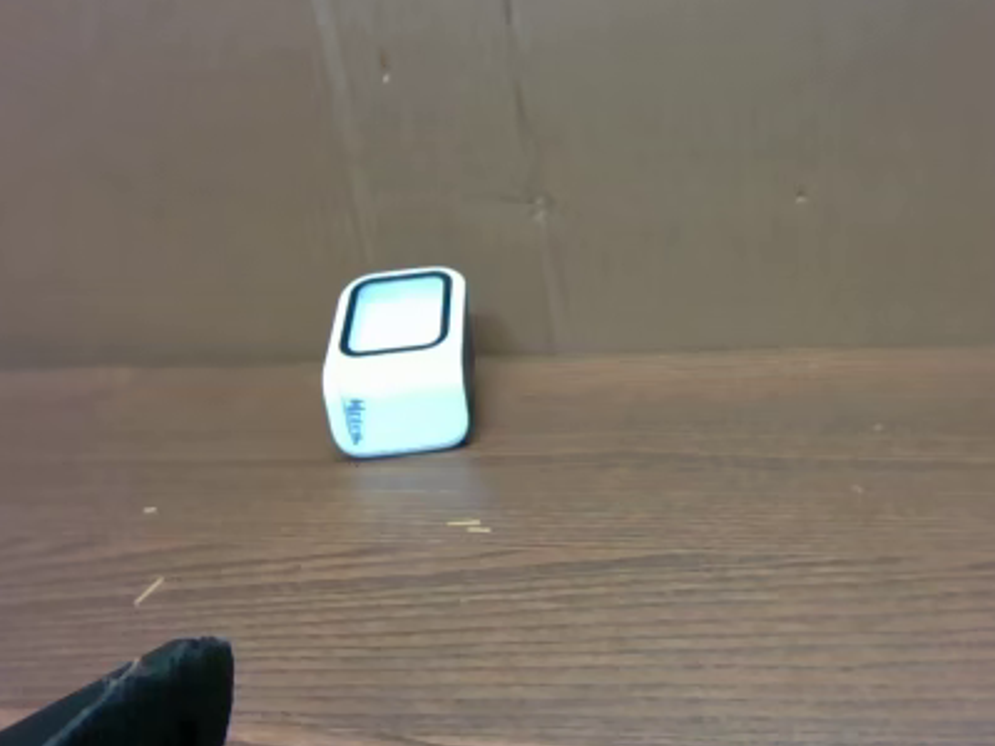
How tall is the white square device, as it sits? 9 cm
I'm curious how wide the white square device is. 10 cm
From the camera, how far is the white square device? 52 cm
